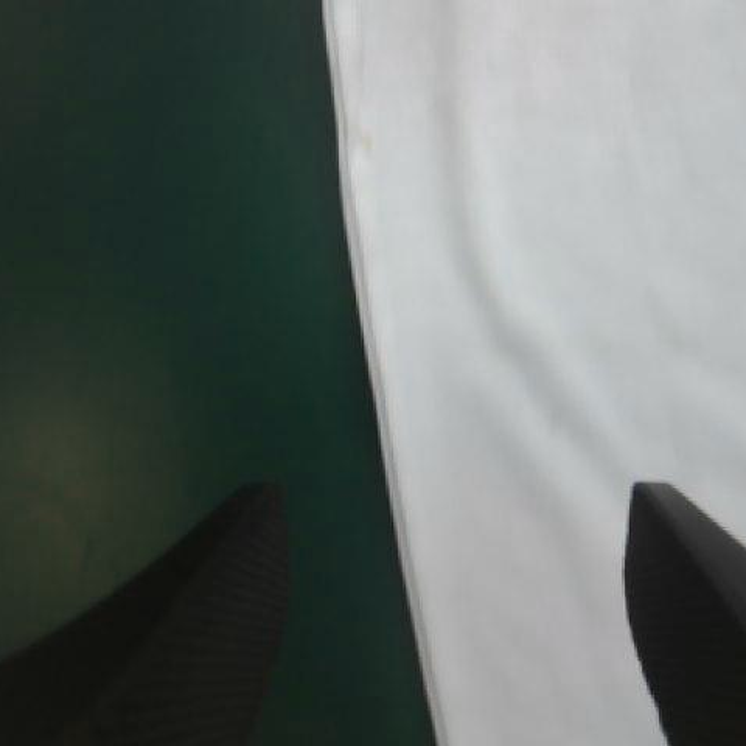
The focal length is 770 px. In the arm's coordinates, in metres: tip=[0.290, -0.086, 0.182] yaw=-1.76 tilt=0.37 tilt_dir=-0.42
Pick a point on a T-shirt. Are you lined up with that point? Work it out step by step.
T-shirt: pixel (664, 280)
Where the gripper would land: (428, 442)
Gap right in the picture: about 0.073 m
Gap up in the picture: about 0.046 m
Picture right, in the arm's axes = (cos(yaw), sin(yaw)) = (cos(-1.76), sin(-1.76)) = (-0.188, -0.982)
Picture up, in the arm's axes = (-sin(yaw), cos(yaw)) = (0.982, -0.188)
Move = gap right * picture right + gap up * picture up = 0.073 * (-0.188, -0.982) + 0.046 * (0.982, -0.188) = (0.031, -0.080) m
New position = tip + move = (0.290, -0.086) + (0.031, -0.080) = (0.321, -0.166) m
Distance to move = sqrt(0.031^2 + (-0.080)^2) = 0.086 m
Lined up (within 0.02 m)? 0.086 >= 0.02, so no
